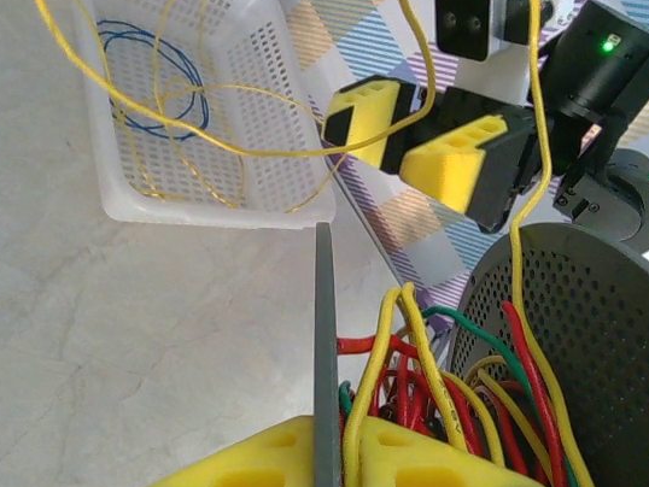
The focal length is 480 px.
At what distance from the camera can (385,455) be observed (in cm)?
7.2

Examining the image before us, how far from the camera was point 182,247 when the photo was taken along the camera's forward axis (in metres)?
0.515

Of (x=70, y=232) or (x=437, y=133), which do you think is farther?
(x=70, y=232)

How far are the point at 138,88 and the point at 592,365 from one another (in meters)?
0.553

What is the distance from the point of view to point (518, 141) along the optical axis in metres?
0.241

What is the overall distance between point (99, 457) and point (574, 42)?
46.4 cm

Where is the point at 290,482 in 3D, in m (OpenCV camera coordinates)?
(-0.005, 0.034, 0.066)

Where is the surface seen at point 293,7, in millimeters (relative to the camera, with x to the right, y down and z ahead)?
(-50, -383, 784)

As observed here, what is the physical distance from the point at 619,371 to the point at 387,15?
2.353ft

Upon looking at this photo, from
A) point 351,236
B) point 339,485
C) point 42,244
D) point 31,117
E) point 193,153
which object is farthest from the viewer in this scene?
point 351,236

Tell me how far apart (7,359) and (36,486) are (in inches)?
3.85

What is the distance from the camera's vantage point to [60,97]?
48.2 cm

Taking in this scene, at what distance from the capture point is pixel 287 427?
83 millimetres

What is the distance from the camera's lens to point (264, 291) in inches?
22.57

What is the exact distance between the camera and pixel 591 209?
32.0 cm

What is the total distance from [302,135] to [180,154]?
0.148 m

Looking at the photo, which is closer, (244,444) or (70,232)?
(244,444)

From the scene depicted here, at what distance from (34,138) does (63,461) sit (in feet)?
0.948

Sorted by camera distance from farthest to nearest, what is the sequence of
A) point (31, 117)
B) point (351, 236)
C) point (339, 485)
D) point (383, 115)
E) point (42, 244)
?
point (351, 236), point (31, 117), point (42, 244), point (383, 115), point (339, 485)

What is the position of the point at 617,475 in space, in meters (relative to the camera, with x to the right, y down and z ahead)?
(0.065, 0.051, 0.100)

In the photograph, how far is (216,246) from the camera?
1.797 ft

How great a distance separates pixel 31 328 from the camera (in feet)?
1.262
